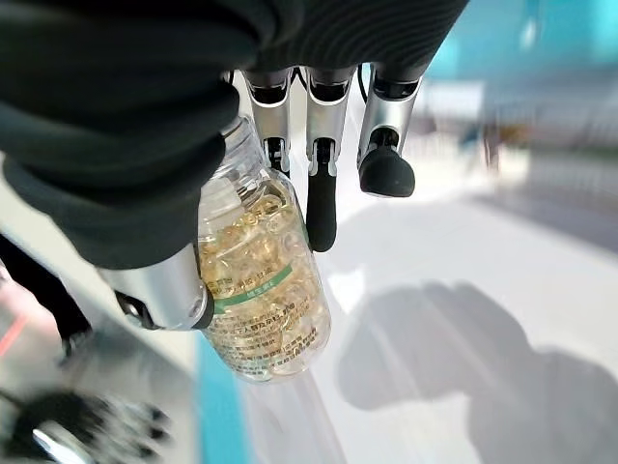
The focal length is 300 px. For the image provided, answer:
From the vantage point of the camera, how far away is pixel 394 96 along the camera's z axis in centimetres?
10.5

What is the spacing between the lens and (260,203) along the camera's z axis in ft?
0.312

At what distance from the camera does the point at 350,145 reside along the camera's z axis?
0.431 metres

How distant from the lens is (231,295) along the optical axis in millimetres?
99

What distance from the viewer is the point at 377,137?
0.123m

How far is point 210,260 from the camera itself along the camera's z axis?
9.5 centimetres

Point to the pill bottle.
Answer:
(259, 291)

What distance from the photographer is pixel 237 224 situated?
0.094m

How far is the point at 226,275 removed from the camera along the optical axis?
3.81 inches
